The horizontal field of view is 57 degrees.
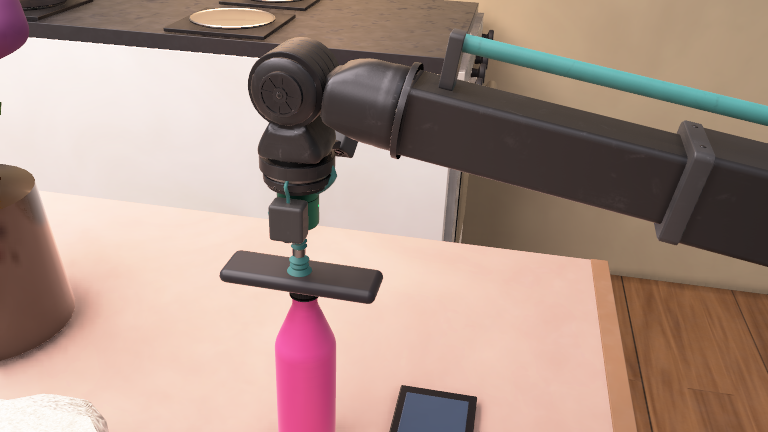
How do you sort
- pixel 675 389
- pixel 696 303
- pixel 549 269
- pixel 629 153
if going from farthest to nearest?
pixel 696 303 → pixel 675 389 → pixel 549 269 → pixel 629 153

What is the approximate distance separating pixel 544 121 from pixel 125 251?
88.3 centimetres

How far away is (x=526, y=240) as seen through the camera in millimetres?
2658

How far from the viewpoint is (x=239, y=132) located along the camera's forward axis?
1834 millimetres

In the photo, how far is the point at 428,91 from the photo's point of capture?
57.0 centimetres

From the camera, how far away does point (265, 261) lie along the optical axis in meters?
0.723

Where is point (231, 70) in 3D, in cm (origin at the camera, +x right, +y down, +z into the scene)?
(-37.7, -36.0, 176.0)

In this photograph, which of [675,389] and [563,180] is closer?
[563,180]

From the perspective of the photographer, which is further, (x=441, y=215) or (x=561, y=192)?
(x=441, y=215)

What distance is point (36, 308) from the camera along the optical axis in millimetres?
965

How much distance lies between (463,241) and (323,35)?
1.163 metres

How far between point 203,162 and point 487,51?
4.747 feet

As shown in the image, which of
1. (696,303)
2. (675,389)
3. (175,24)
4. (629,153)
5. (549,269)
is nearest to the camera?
(629,153)

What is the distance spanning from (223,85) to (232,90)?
0.083ft

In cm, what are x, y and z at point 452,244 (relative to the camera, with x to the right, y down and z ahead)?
(12.3, 5.1, 128.2)

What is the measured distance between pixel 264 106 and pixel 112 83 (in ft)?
4.601

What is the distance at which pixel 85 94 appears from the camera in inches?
73.56

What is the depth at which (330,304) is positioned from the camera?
1.102 m

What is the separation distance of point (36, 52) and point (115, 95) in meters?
0.227

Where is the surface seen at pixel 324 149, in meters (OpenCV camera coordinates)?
(-0.053, -0.059, 0.630)

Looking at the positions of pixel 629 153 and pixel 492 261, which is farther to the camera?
pixel 492 261

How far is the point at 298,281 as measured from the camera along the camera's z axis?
27.34 inches

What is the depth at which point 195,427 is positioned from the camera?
86.3cm
